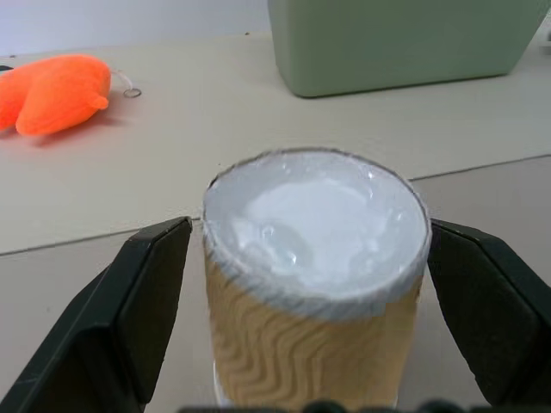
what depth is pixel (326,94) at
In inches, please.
12.4

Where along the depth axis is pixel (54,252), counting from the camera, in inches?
7.0

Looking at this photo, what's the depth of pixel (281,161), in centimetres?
9.4

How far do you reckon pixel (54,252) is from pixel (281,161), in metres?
0.150

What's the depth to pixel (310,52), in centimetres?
28.6

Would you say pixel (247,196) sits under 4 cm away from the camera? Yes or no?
No.

